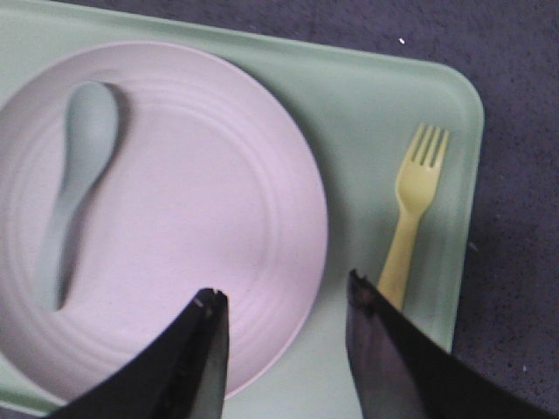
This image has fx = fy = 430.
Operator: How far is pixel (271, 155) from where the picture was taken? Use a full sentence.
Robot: Pixel (271, 155) sits 11.3 inches from the camera.
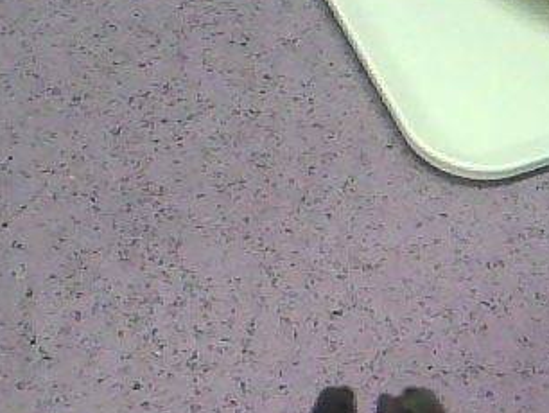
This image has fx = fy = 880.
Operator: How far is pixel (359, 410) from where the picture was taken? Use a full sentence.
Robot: Pixel (359, 410) sits 11.5 inches from the camera.
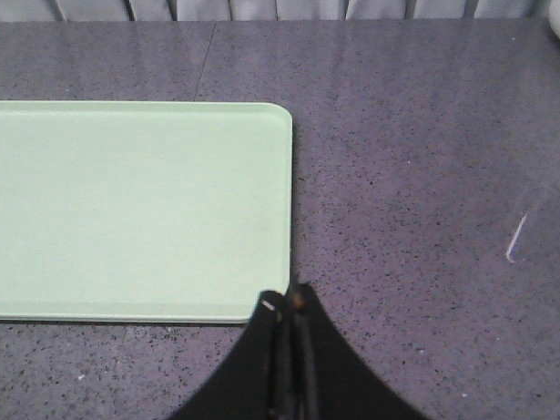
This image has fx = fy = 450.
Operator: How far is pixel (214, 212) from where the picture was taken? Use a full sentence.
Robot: Pixel (214, 212) sits 15.1 inches from the camera.
